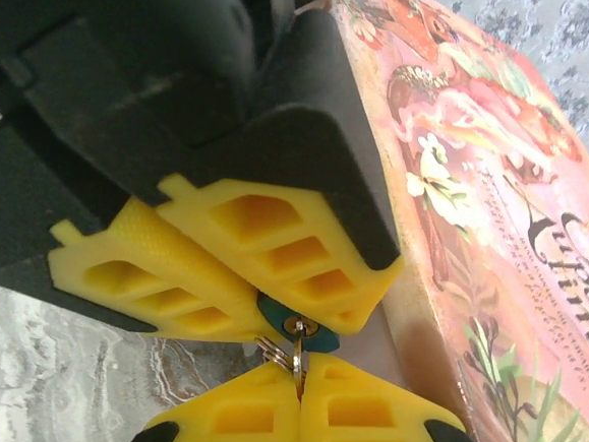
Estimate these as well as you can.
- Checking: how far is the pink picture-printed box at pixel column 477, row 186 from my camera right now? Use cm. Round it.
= 14
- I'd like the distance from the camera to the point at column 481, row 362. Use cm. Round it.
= 9
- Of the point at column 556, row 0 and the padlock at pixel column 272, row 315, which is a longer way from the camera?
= point at column 556, row 0
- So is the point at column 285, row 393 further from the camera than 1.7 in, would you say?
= yes
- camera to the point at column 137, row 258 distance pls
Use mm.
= 58
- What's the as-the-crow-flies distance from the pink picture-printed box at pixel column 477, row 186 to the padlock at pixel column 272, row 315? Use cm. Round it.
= 9
